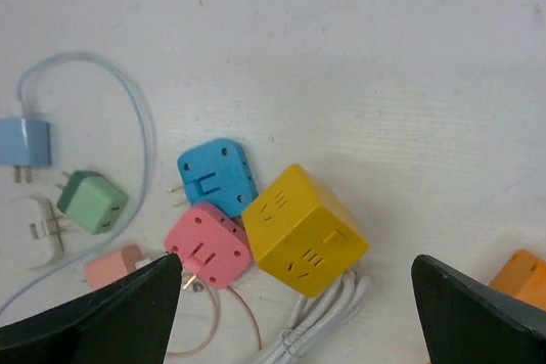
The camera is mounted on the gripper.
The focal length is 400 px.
is the pink plug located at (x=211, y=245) too wide for a gripper opening of 4 cm? (yes/no)

Yes.

If the yellow cube located at (x=306, y=240) were picked up and set down at the orange USB plug block located at (x=527, y=277), which way would it have moved across the image: left or right?

right

In the wrist camera image, does the orange USB plug block located at (x=527, y=277) need to be moved right or left to be at the pink plug?

left

